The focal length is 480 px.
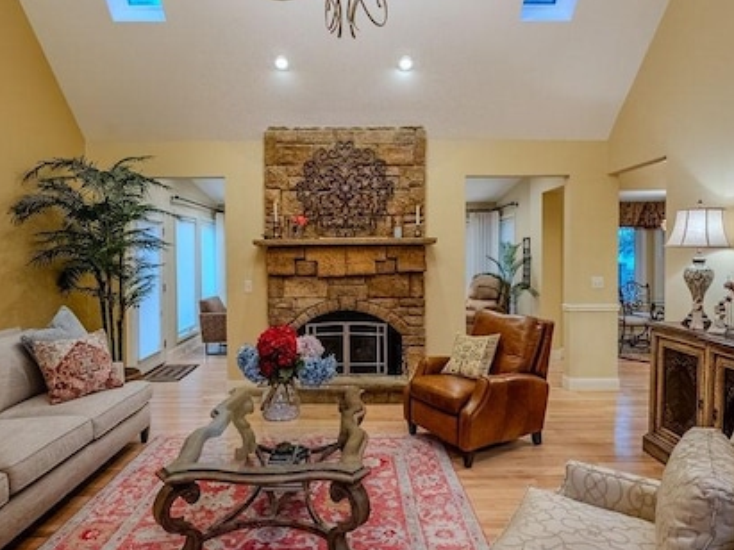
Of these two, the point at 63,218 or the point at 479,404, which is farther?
the point at 63,218

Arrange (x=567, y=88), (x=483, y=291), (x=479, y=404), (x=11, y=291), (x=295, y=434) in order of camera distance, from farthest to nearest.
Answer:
(x=483, y=291) → (x=567, y=88) → (x=11, y=291) → (x=479, y=404) → (x=295, y=434)

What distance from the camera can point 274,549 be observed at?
2333mm

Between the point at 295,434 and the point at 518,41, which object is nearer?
the point at 295,434

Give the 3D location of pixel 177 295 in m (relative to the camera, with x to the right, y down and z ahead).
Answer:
(-2.84, 0.30, 7.16)

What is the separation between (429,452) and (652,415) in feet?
5.35

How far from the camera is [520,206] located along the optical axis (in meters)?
7.41

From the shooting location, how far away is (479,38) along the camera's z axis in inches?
171

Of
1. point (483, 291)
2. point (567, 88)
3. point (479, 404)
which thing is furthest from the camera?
point (483, 291)

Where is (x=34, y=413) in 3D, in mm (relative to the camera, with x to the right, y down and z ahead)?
(-2039, 846, 2922)

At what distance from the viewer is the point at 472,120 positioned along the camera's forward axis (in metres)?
5.02

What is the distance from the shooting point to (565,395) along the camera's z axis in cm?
502

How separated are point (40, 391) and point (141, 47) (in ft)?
10.1

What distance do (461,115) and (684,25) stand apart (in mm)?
1927

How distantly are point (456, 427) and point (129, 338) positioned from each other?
152 inches

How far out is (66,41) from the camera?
4.28 meters

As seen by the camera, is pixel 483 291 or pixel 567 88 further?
pixel 483 291

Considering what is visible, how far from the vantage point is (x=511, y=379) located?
344cm

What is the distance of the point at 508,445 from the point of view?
368cm

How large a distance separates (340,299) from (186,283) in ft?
11.5

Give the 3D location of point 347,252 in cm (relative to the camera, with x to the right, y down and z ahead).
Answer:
(-21, -24, 506)

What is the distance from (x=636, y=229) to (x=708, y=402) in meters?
6.84

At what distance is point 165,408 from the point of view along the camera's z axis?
454 centimetres
